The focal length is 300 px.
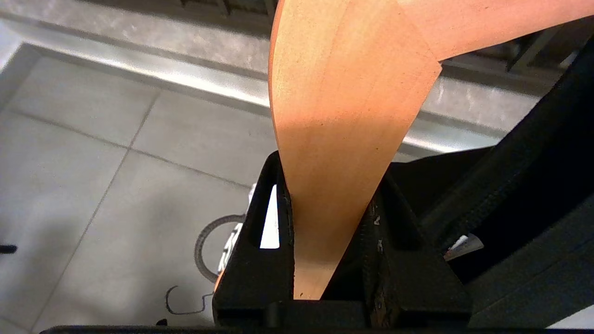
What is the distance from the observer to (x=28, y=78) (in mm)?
1154

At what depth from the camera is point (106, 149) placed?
1.016 metres

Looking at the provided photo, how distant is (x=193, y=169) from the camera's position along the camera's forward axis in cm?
95.3

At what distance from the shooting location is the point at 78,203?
3.175 feet

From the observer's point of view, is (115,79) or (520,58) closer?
(520,58)

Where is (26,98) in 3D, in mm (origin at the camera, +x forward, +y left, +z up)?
(1128, 1028, 260)

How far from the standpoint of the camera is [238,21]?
70.9 centimetres

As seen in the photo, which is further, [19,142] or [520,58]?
[19,142]

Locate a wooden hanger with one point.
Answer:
(343, 93)

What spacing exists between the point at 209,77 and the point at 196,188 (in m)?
0.338

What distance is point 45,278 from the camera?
35.61 inches

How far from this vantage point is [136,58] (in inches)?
36.90

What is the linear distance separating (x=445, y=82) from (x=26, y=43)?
1436mm

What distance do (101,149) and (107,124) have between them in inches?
3.66

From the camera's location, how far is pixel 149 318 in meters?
0.829

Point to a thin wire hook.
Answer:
(182, 313)

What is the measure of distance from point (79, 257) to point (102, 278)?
0.109 meters

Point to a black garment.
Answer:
(533, 185)

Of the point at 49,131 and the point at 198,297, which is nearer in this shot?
the point at 198,297

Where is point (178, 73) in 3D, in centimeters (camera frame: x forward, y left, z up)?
(93.6, 37.6, 29.0)
